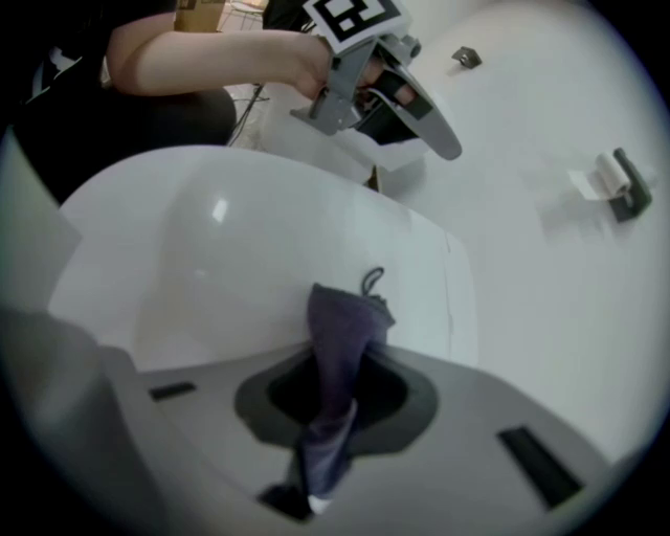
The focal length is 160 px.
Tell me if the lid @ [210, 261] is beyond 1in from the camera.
Yep
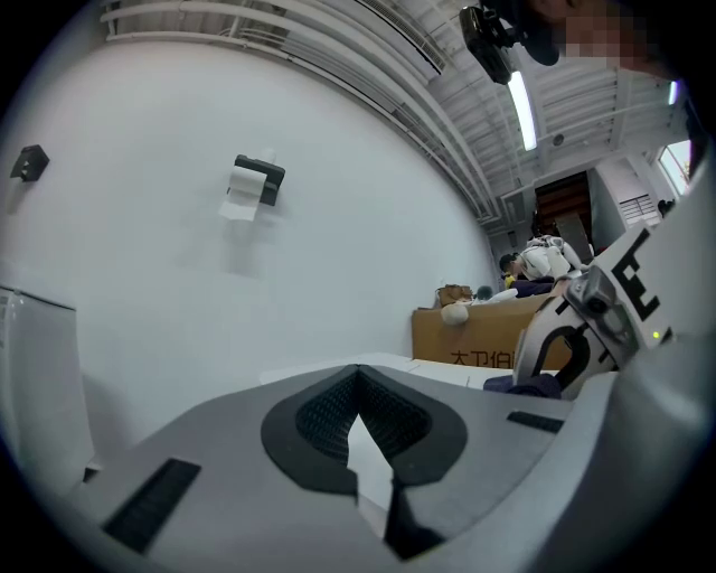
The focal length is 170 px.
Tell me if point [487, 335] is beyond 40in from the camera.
Nope
